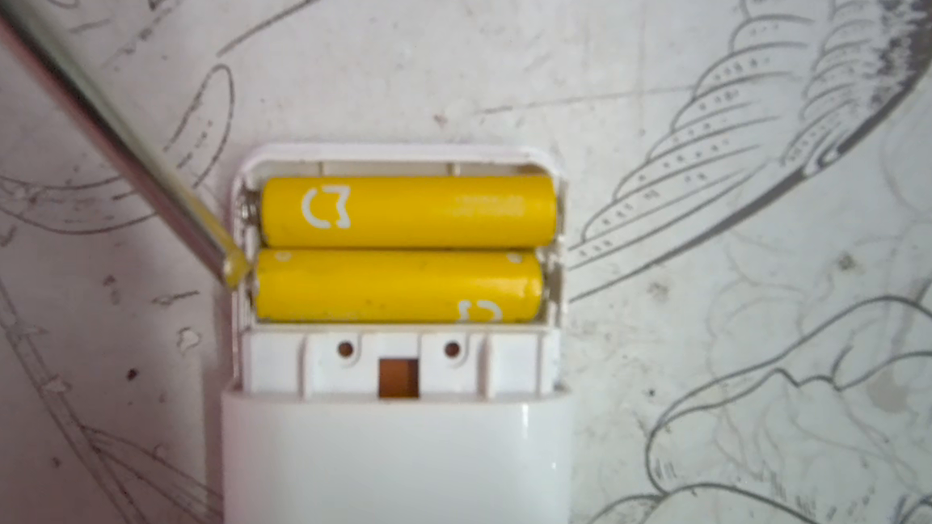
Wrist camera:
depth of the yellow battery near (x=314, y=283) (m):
0.079
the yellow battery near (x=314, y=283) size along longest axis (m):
0.042
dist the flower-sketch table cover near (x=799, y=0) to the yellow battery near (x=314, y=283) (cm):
9.3
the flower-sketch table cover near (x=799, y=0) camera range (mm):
93
